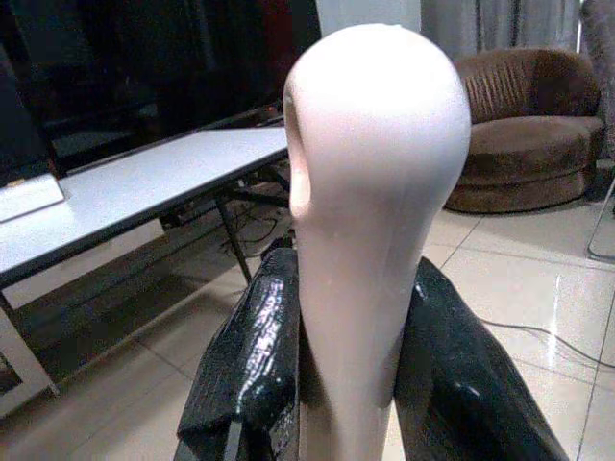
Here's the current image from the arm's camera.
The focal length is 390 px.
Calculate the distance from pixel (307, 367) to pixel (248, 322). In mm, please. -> 18 mm.
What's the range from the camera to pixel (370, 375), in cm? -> 7.2 cm.
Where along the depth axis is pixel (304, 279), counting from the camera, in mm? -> 67 mm.
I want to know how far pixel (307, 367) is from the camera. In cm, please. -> 7.4 cm.
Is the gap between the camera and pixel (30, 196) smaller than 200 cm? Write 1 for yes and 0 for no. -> 1
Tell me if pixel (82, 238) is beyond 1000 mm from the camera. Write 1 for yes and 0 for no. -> 0
